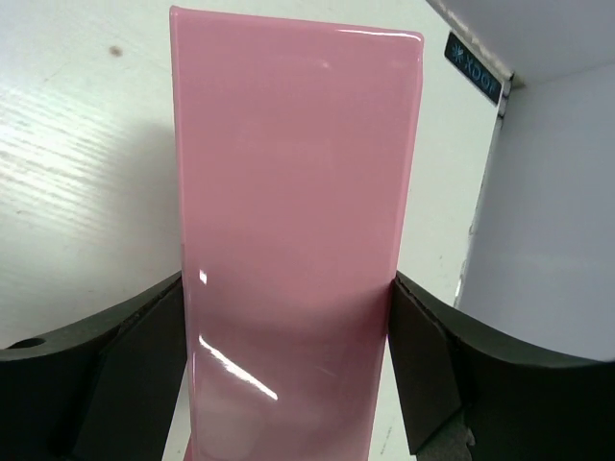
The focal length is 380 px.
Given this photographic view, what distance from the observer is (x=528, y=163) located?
1.548 ft

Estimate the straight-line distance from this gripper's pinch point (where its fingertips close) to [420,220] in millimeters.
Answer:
275

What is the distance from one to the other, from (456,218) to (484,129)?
4.77 inches

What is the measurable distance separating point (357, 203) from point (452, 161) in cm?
34.3

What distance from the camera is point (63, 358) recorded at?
6.6 centimetres

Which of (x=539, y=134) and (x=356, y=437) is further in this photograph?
(x=539, y=134)

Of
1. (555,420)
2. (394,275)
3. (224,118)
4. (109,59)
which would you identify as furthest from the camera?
(109,59)

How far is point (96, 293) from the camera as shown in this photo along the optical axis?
232mm

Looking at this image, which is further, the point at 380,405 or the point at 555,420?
the point at 380,405

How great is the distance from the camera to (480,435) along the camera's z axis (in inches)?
2.74

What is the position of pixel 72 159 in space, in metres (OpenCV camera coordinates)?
(-0.141, -0.046, 0.224)

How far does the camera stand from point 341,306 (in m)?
0.129

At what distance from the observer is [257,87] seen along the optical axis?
0.341 ft

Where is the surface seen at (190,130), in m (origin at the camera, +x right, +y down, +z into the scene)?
(-0.033, -0.030, 0.107)

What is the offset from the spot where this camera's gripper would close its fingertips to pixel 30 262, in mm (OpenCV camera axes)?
(-153, -1, 64)

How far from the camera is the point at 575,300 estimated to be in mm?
382

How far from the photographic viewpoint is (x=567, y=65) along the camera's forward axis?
455 mm

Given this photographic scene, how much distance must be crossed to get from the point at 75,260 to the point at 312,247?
0.177 meters

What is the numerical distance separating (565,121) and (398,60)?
1.507 feet

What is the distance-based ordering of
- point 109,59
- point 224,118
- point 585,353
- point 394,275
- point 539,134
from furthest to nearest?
point 539,134 > point 585,353 > point 109,59 > point 394,275 > point 224,118

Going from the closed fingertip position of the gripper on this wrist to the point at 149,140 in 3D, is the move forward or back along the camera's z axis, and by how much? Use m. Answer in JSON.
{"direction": "forward", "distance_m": 0.097}

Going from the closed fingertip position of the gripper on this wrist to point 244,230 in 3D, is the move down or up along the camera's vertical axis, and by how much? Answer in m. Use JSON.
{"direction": "up", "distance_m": 0.018}

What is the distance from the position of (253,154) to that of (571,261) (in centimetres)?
41.6

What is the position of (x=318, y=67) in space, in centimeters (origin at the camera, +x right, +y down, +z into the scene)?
(0.3, -4.7, 10.4)

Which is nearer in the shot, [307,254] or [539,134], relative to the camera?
[307,254]

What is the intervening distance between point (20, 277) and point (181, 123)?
0.571 ft

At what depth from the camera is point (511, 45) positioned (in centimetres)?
45.4
